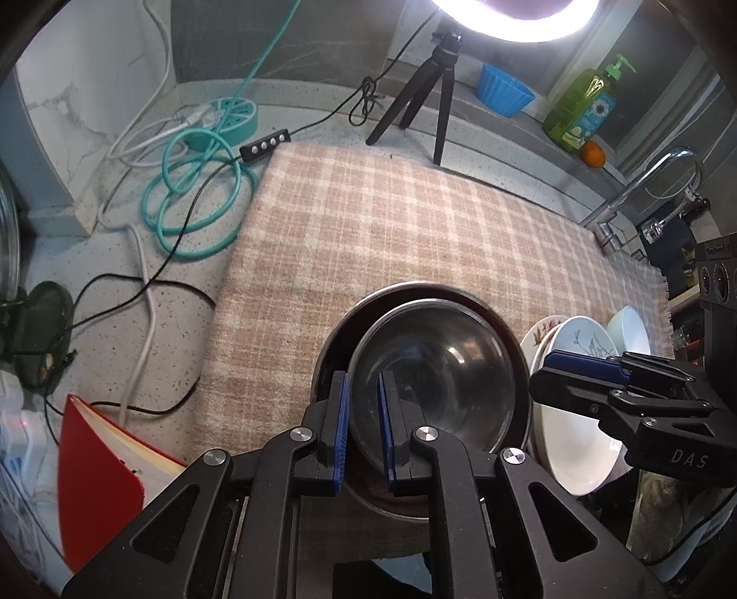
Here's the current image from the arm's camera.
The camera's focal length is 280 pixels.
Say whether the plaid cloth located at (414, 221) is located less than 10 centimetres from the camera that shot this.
No
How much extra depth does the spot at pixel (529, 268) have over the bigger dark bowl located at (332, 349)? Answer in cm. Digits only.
16.1
